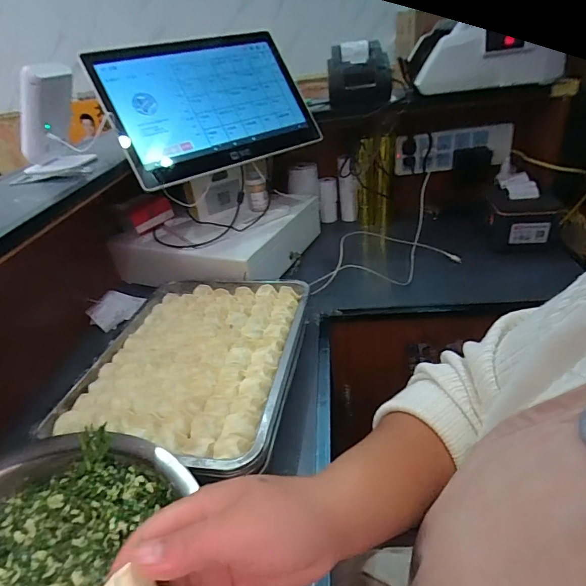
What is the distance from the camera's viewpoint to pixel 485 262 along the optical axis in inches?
33.36

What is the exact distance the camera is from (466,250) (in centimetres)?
85.4

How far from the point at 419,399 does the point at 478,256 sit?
2.020 feet

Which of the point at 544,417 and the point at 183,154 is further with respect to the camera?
the point at 183,154

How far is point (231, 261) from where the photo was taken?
0.758 metres

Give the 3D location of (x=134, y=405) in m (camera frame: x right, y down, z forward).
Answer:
(-0.204, 0.144, 0.517)

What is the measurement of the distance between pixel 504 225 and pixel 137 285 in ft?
2.637

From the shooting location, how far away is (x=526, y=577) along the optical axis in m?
0.174

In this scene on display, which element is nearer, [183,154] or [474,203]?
[183,154]

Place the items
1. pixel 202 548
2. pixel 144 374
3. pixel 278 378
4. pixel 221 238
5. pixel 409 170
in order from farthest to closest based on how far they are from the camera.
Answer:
1. pixel 409 170
2. pixel 221 238
3. pixel 144 374
4. pixel 278 378
5. pixel 202 548

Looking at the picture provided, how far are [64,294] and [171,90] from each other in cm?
42.2

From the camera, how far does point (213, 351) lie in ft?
1.973

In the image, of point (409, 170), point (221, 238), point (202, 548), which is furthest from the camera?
point (409, 170)

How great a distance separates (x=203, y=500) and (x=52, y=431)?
0.365m

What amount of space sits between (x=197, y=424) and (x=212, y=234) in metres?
0.437

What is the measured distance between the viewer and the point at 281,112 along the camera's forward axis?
0.807 m

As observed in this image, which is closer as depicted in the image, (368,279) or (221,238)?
(221,238)

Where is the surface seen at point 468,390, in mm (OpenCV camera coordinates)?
(139, 77, 321)

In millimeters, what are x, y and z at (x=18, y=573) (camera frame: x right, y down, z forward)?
(-228, 233, 335)

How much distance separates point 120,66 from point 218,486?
0.703 metres

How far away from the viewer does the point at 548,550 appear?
172 mm

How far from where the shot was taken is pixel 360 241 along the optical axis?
952mm

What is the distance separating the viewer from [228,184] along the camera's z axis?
33.37 inches
